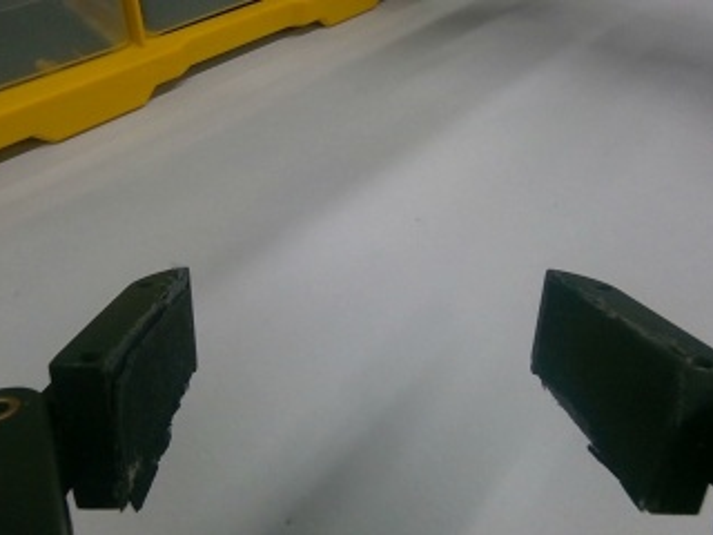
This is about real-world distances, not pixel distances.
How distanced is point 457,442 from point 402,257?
8.0cm

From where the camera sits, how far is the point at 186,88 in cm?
26.3

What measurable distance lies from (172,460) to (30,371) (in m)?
0.060

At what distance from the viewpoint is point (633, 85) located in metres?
0.331

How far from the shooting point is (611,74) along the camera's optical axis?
0.336 meters

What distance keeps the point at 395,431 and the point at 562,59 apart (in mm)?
295

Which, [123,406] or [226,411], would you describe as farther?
[226,411]

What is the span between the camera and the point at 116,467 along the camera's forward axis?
0.064m

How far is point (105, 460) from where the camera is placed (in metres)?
0.064

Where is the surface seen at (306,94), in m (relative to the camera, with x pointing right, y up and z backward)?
(-0.029, 0.099, -0.275)

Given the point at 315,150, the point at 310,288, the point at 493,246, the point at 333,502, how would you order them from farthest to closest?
the point at 315,150
the point at 493,246
the point at 310,288
the point at 333,502

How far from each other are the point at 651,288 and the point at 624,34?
9.88 inches

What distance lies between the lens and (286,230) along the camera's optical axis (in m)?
0.212

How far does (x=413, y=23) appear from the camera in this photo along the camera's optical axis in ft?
1.129

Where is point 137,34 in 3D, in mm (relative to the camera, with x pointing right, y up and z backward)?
(-109, 116, -232)

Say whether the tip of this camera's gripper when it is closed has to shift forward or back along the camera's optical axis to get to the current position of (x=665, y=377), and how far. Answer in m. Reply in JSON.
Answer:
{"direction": "back", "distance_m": 0.041}

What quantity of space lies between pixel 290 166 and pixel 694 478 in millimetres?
199

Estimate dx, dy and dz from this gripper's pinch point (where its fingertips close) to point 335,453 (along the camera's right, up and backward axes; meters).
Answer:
(-0.009, -0.053, -0.044)

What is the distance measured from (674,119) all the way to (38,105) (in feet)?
1.165

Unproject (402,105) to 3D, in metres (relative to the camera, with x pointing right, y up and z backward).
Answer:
(0.026, 0.093, -0.280)

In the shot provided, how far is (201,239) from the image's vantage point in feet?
0.662

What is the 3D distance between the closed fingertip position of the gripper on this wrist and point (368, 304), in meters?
0.081

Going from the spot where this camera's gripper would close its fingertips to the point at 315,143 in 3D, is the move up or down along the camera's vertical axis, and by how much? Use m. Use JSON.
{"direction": "up", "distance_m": 0.072}

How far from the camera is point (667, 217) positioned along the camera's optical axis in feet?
0.835

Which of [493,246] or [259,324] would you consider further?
[493,246]

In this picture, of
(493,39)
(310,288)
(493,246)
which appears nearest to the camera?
(310,288)
